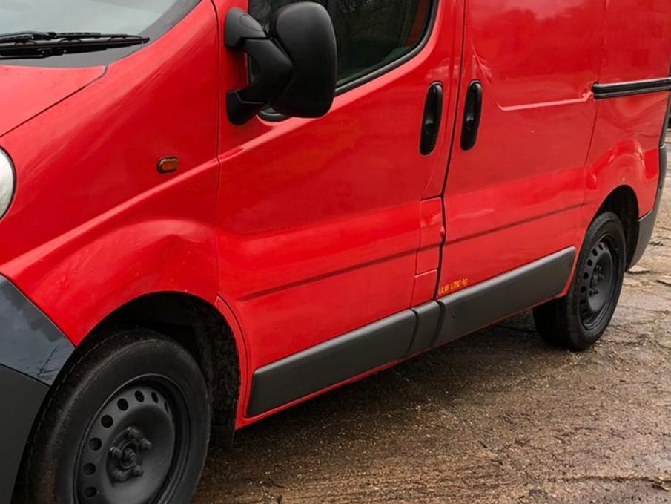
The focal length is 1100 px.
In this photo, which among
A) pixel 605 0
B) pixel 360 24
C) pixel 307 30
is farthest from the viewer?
pixel 605 0

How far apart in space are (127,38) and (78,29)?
19cm

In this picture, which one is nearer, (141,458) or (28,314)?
(28,314)

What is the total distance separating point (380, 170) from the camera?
11.7ft

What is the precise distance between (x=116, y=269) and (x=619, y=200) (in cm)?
356

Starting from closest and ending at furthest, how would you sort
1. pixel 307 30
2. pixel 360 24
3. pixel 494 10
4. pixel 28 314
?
1. pixel 28 314
2. pixel 307 30
3. pixel 360 24
4. pixel 494 10

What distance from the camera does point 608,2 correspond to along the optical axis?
16.3ft

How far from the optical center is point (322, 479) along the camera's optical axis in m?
3.78

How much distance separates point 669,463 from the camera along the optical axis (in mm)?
4325

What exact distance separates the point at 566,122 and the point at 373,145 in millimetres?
1484

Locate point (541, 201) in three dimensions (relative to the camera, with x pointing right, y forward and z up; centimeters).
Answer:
(84, 469, 20)

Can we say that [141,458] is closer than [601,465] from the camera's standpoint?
Yes

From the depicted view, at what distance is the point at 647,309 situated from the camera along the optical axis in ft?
21.8

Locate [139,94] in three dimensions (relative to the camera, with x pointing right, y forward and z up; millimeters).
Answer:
(-486, 2710, 389)

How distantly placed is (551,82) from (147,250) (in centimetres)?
233

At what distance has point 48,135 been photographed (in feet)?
8.25

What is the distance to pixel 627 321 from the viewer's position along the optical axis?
633 cm

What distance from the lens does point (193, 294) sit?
9.53 ft

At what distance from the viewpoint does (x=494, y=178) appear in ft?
14.0

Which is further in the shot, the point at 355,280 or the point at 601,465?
the point at 601,465

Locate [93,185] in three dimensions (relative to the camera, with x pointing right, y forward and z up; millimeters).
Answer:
(-578, 2604, 161)

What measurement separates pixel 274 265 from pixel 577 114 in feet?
6.86

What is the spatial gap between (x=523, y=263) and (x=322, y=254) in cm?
151
